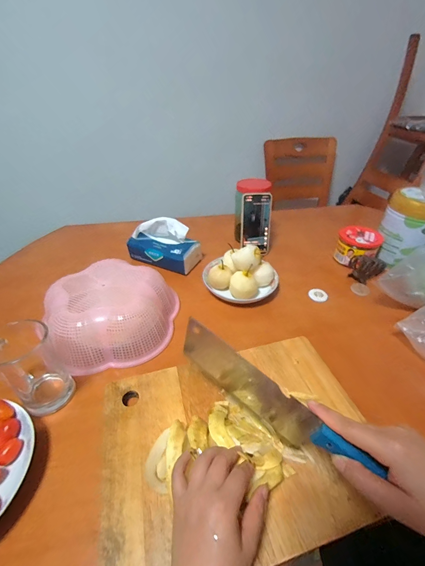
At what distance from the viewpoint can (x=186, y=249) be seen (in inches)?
25.68

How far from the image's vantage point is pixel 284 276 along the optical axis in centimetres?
66.0

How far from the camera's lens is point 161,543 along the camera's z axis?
0.896ft

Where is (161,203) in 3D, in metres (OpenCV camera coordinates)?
(-0.273, -0.425, 1.406)

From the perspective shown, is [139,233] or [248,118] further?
[248,118]

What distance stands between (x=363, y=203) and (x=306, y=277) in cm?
114.2

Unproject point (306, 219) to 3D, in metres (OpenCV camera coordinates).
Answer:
(0.326, -0.219, 0.915)

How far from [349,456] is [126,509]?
246 mm

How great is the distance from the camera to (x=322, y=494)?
0.999 feet

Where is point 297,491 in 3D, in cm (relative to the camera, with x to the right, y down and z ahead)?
(9.9, 24.3, 30.7)

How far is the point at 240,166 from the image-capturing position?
141.6 cm

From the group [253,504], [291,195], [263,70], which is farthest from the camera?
[291,195]

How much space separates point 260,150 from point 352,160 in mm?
529

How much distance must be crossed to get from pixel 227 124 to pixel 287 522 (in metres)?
1.476

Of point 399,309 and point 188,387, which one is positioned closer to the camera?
point 188,387

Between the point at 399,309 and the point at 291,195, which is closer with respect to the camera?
the point at 399,309

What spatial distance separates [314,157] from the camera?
1436mm

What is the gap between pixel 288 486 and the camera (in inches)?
12.25

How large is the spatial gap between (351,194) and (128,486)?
68.46 inches

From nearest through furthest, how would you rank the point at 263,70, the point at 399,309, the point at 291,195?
the point at 399,309 → the point at 263,70 → the point at 291,195

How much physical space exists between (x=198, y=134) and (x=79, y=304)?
1149 millimetres

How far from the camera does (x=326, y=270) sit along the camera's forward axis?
0.680 metres

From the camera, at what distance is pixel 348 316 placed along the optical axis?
55.3 cm
